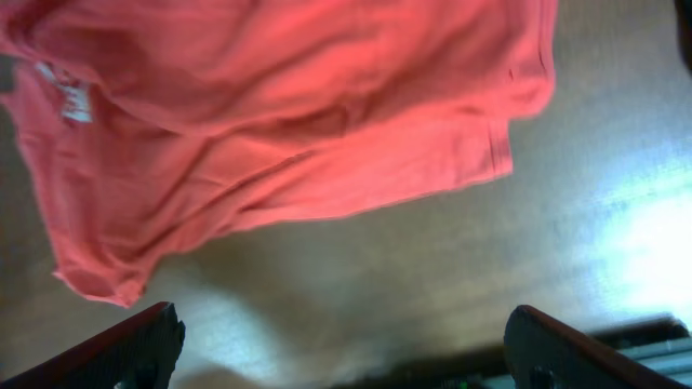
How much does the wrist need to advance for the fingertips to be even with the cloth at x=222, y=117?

approx. 28 centimeters

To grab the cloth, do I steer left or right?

left

